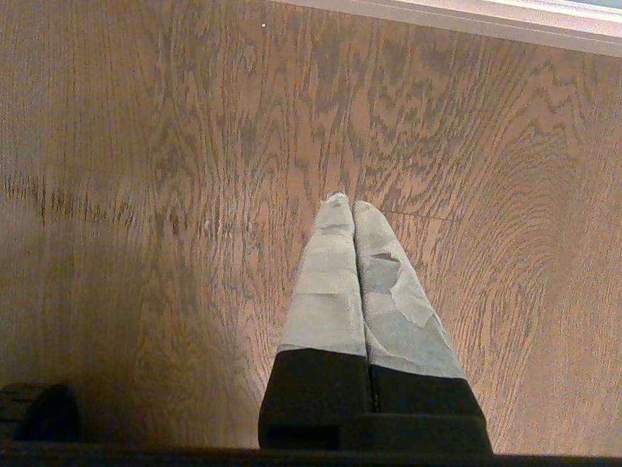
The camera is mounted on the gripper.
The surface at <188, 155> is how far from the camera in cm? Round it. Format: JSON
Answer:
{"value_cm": 52}
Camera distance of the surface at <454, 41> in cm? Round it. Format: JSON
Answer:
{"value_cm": 50}
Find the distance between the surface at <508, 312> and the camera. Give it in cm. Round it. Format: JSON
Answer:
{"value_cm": 57}
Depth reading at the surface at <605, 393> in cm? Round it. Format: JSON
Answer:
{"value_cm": 60}
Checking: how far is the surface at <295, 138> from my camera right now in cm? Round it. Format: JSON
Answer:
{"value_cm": 52}
